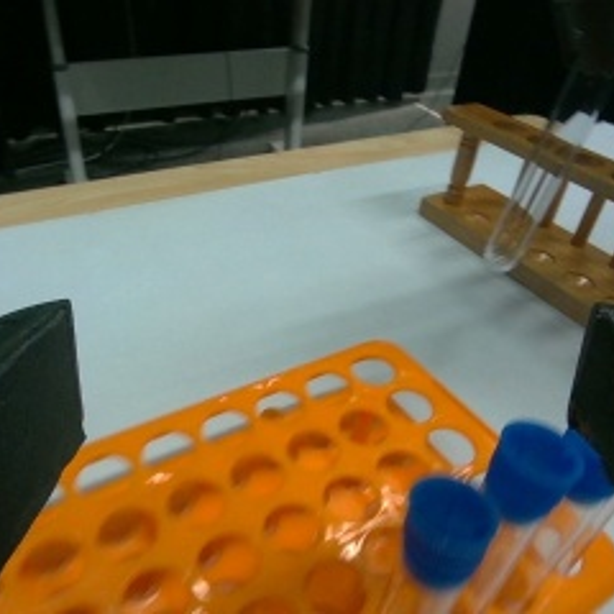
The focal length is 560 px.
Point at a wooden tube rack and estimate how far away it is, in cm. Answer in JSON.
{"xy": [576, 275], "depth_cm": 36.3}
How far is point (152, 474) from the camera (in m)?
0.185
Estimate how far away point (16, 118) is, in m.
1.995
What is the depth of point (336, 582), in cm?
16.0
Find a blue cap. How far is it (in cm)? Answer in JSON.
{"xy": [451, 520], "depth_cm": 10.0}
